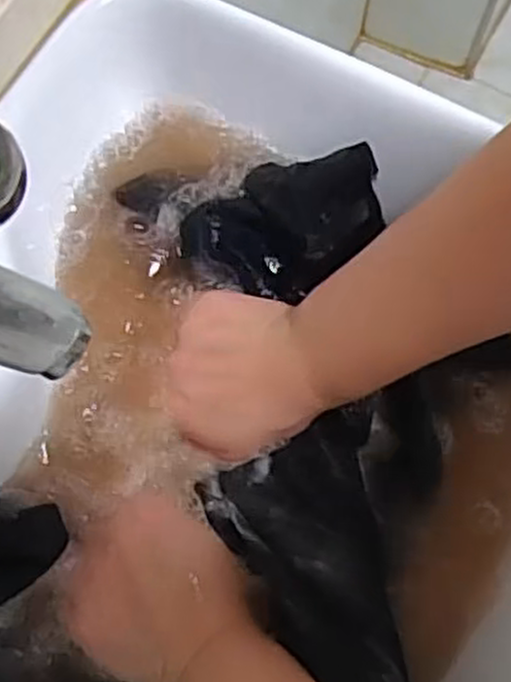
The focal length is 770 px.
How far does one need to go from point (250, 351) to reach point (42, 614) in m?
0.162

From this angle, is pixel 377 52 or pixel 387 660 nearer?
pixel 387 660

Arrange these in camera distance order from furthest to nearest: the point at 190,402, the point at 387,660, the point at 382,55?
the point at 382,55
the point at 190,402
the point at 387,660

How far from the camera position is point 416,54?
1569mm

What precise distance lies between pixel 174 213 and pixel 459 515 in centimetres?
22.3

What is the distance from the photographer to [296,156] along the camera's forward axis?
45.6 centimetres

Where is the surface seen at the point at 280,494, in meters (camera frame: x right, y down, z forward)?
(0.012, 0.076, 0.373)

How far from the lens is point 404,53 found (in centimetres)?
156.9

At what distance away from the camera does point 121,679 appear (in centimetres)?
35.2

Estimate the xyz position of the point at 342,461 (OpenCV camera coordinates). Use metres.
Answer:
(0.044, 0.062, 0.386)

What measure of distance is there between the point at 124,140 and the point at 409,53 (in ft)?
4.132

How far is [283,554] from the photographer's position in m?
0.352

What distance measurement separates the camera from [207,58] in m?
0.435

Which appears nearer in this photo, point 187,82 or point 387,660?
point 387,660

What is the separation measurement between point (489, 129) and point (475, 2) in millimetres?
1210

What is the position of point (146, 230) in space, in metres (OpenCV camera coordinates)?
(-0.059, -0.057, 0.425)

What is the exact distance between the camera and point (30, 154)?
1.480 ft

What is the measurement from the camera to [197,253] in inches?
16.74

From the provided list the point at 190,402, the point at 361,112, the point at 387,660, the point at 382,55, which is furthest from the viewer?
the point at 382,55

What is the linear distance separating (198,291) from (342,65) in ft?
0.454

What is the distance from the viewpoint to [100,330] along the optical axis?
40.7cm

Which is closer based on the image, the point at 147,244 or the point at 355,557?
the point at 355,557
